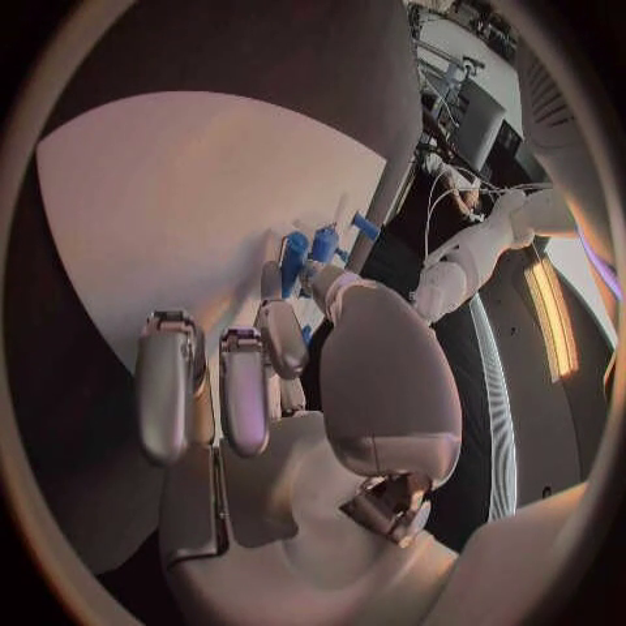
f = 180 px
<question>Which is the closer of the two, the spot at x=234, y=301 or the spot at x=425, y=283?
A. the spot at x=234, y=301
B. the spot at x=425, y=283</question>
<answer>A</answer>
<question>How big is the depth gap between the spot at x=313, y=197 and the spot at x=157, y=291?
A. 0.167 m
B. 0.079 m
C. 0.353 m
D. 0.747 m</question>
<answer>B</answer>
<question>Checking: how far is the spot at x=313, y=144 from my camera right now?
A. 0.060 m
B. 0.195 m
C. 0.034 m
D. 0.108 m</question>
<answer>D</answer>
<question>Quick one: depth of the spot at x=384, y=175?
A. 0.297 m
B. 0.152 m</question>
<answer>A</answer>
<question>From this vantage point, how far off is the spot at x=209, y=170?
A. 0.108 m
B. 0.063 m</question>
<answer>B</answer>
